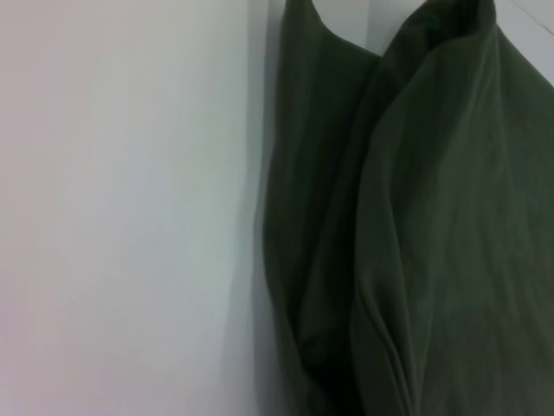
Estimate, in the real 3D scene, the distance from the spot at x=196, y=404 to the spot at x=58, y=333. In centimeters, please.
4.9

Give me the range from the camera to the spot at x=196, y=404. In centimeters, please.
16.9

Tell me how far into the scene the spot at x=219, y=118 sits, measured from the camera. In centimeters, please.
19.8

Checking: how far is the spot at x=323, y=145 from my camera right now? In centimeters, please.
22.3

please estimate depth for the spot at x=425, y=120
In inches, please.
8.4

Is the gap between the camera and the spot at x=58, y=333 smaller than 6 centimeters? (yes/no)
No

